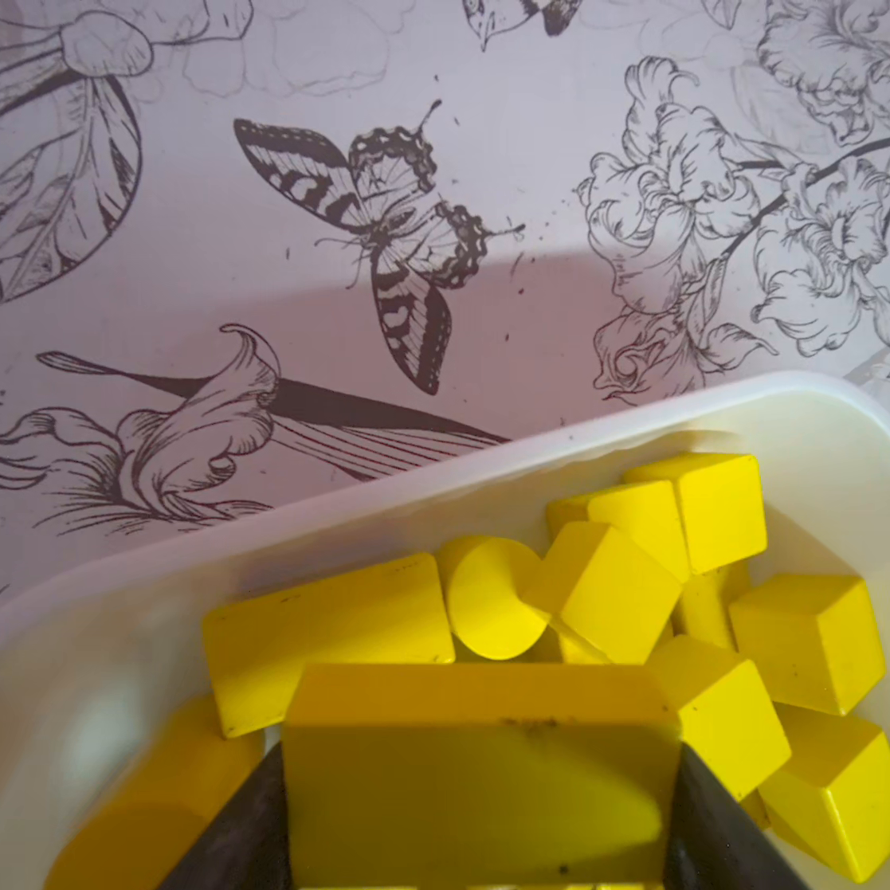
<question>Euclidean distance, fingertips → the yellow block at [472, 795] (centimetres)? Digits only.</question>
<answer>1.7</answer>
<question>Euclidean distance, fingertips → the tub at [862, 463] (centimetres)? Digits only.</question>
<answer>13.2</answer>
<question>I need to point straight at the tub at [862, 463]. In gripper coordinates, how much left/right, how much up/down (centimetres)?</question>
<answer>10.8 right and 2.1 up</answer>
